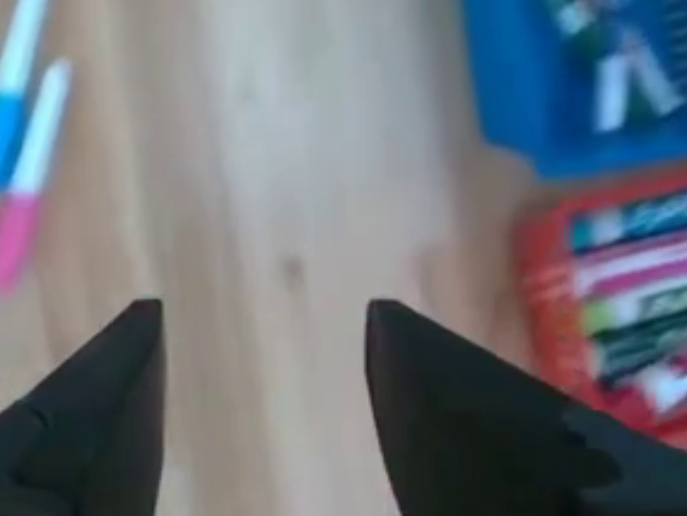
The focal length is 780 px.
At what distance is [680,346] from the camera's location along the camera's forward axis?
1.166ft

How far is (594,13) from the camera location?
1.131 ft

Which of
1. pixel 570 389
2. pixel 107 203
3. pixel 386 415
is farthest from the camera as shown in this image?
pixel 570 389

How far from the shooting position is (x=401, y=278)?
0.342 m

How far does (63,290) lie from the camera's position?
0.296 m

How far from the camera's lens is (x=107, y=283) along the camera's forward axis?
30.1 centimetres

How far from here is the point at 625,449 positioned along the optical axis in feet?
0.234

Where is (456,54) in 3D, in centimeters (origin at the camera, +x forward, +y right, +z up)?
(34.2, 4.6, 8.7)

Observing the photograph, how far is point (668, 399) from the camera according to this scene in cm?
34.3

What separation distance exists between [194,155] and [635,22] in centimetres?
20.2

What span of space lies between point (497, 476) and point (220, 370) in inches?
10.03

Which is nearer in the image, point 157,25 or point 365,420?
point 157,25

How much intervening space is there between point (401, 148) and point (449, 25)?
0.057m

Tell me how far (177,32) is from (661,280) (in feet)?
0.736

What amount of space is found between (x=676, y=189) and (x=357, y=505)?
0.181 m

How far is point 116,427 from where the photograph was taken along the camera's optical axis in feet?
0.231

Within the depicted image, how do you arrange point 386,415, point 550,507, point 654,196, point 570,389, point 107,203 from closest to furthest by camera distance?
point 550,507
point 386,415
point 107,203
point 570,389
point 654,196

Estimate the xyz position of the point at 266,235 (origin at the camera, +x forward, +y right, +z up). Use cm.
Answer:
(32.1, -3.3, 0.9)

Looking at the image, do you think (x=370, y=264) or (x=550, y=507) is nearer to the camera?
(x=550, y=507)

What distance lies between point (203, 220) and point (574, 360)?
0.149 m

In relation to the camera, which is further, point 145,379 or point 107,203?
point 107,203

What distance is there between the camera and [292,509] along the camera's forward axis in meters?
0.334

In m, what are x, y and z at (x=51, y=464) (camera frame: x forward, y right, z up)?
(0.061, -0.023, -0.017)
